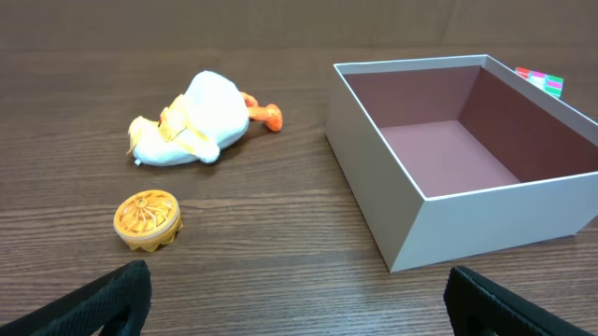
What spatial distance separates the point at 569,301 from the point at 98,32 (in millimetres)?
713

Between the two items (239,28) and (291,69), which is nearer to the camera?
(291,69)

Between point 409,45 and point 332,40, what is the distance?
0.159 metres

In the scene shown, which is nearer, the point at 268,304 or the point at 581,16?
the point at 268,304

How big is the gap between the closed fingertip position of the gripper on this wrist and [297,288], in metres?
0.152

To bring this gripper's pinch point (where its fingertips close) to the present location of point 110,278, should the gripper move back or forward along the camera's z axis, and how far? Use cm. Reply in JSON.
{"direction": "back", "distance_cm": 1.7}

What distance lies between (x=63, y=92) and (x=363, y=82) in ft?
1.387

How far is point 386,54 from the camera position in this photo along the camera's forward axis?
570mm

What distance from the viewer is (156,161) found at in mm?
307

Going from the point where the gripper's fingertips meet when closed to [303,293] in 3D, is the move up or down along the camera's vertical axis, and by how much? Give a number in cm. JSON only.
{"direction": "down", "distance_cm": 6.2}

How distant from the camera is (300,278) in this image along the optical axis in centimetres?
24.1

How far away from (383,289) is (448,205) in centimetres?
8.8

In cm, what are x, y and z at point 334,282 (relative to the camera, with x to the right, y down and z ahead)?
(2.7, 9.0, 24.0)

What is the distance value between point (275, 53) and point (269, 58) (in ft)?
0.081

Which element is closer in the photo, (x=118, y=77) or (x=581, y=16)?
(x=118, y=77)

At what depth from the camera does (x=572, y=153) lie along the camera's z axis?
0.271 m

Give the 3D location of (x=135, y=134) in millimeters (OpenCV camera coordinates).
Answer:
(-168, -35, 308)

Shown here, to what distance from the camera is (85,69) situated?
0.487m

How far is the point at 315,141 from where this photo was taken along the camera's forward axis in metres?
0.370

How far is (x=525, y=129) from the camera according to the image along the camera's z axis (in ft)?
1.017

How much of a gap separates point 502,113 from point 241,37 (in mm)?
437

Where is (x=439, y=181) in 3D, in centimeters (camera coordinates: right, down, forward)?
(14.9, 1.3, 32.3)

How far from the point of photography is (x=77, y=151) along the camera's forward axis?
1.120ft

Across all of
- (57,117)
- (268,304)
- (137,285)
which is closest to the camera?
(137,285)

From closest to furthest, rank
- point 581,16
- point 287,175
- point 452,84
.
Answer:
point 287,175 → point 452,84 → point 581,16

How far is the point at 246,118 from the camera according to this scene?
0.327 meters

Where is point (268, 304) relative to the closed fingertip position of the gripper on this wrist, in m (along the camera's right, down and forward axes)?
(-0.023, 0.067, 0.130)
